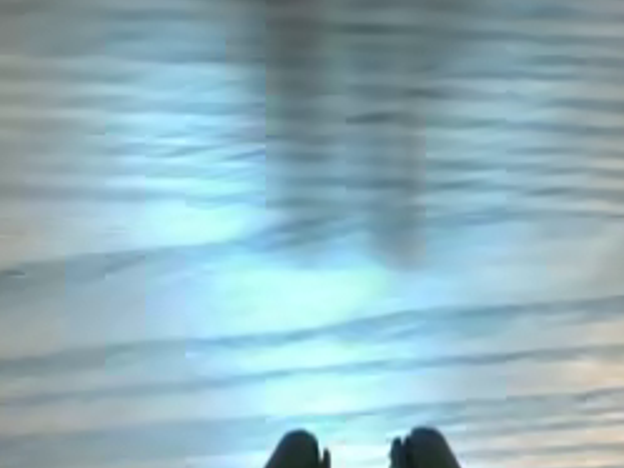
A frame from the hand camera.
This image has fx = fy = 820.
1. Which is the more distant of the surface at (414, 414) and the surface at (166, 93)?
surface at (414, 414)
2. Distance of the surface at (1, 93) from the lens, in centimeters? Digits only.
9.0
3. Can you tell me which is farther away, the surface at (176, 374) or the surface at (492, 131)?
surface at (176, 374)
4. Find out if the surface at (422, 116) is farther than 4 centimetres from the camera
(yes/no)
Yes.
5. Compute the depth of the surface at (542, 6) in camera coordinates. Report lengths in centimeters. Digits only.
8.1
